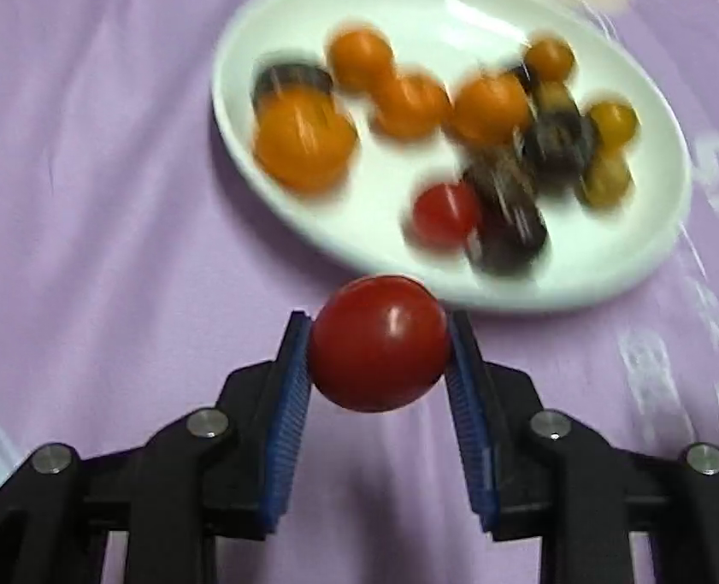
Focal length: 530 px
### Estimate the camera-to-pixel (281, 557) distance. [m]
0.160 metres

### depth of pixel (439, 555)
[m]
0.166 metres

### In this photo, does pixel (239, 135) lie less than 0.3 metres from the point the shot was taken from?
yes

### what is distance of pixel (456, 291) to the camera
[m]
0.183 metres

